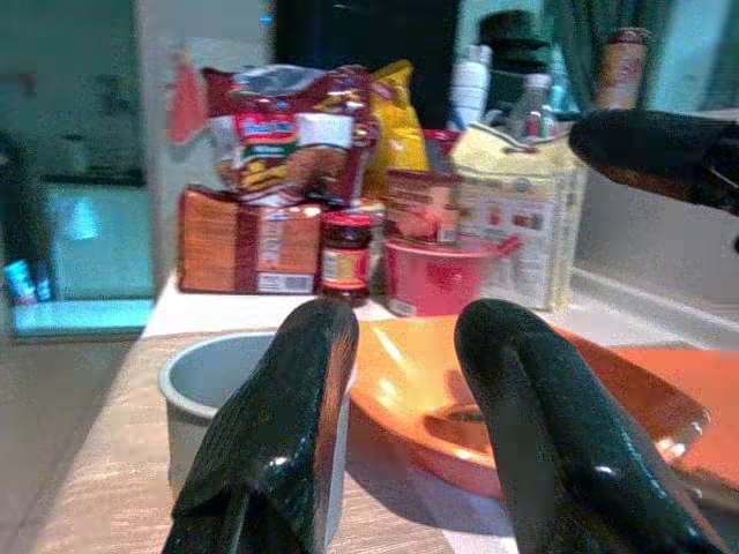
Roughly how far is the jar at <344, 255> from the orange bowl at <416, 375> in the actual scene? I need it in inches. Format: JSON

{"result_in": 9.2}

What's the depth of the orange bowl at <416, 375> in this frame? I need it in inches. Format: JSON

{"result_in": 12.6}

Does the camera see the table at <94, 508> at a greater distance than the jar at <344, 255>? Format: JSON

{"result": false}

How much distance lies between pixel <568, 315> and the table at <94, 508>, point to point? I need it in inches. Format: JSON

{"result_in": 20.1}

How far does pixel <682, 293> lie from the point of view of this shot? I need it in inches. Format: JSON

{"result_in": 20.2}

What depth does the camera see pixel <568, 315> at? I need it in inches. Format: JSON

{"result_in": 22.3}

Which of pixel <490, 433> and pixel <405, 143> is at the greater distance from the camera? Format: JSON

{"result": "pixel <405, 143>"}

